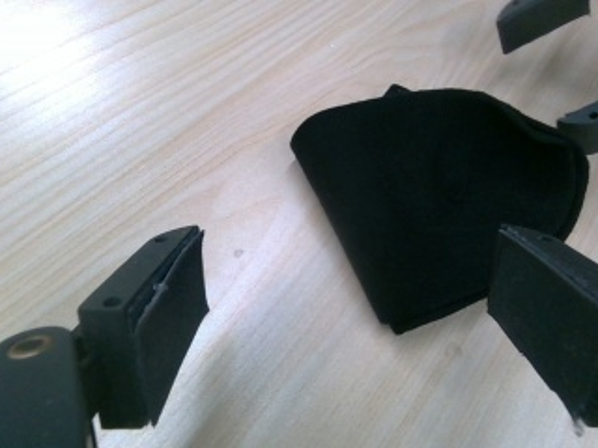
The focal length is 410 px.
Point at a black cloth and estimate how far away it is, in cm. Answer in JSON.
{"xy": [432, 167], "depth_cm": 15.6}
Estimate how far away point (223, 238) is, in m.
0.16
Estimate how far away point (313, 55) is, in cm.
21.1
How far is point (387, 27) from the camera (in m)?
0.23
